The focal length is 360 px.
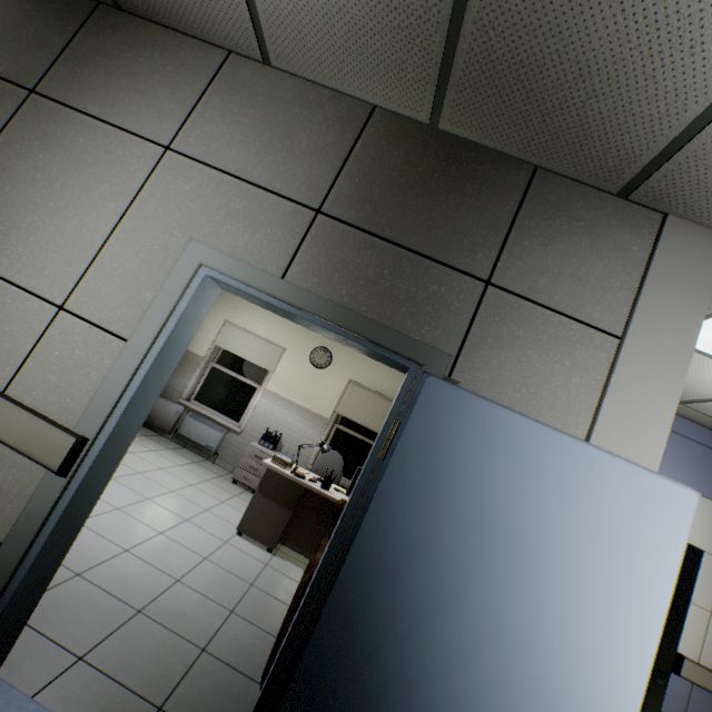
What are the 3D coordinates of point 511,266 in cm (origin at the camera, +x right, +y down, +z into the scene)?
(75, -44, 173)

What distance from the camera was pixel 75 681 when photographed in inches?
69.3

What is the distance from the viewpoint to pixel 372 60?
5.56 ft

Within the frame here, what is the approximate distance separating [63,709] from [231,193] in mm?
2565

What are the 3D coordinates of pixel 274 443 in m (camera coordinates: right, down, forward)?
(-1.42, 1.51, 6.17)

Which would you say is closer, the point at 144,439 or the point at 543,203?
the point at 543,203

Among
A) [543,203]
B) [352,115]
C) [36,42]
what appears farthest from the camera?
[36,42]

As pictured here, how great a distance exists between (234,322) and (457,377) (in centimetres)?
611

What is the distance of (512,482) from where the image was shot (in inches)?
54.8

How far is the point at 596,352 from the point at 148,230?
7.44 ft

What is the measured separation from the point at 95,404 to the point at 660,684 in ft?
16.9

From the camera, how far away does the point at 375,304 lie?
171cm

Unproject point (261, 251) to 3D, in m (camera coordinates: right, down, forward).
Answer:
(-0.47, -0.52, 1.79)

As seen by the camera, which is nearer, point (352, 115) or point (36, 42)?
point (352, 115)

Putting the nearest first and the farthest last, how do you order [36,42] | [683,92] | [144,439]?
[683,92] → [36,42] → [144,439]

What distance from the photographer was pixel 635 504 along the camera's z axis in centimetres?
133

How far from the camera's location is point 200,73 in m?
2.02

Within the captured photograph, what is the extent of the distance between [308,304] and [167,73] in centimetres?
164

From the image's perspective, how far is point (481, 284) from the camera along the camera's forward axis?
5.63 feet

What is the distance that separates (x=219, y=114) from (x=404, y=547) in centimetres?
235

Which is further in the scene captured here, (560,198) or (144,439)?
(144,439)

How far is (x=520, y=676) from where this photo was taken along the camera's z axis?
4.08ft

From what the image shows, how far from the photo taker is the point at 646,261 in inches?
67.5
